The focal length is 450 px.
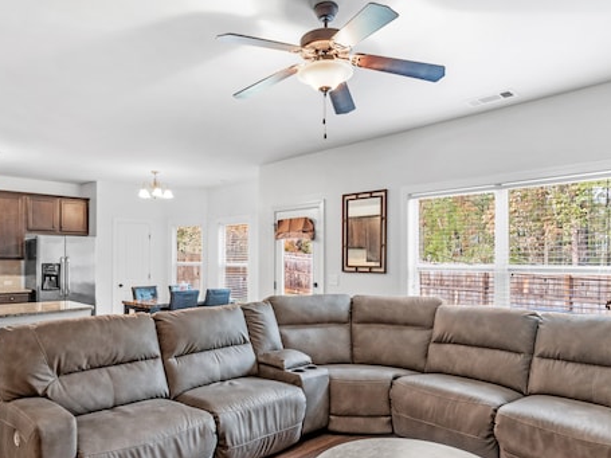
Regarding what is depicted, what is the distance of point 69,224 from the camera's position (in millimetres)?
7496

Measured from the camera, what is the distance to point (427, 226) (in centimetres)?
462

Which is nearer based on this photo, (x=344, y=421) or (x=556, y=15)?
(x=556, y=15)

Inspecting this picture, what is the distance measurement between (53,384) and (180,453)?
0.81 metres

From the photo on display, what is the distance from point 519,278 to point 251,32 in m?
2.97

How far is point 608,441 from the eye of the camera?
228cm

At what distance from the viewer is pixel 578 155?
362 cm

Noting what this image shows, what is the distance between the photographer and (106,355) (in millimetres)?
2764

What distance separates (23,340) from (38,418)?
59 centimetres

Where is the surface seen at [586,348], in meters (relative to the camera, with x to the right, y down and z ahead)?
(1.83, 0.78, 2.91)

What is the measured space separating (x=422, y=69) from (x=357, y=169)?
281cm

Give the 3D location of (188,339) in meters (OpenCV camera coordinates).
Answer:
(-0.83, 0.78, 3.15)

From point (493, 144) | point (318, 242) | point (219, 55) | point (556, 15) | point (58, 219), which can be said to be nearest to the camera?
point (556, 15)

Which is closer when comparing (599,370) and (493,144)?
(599,370)

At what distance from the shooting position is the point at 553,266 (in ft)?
12.3

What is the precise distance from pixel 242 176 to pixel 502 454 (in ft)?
18.0

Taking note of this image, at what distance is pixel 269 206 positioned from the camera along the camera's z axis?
6.17 metres

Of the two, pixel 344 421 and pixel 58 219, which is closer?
pixel 344 421

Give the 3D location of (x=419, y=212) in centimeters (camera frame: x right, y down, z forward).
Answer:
(118, -16, 470)

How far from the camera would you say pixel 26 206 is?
7.08m

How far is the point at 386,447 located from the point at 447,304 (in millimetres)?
2264

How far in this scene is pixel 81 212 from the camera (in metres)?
7.66

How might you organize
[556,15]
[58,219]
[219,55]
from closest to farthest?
[556,15] < [219,55] < [58,219]
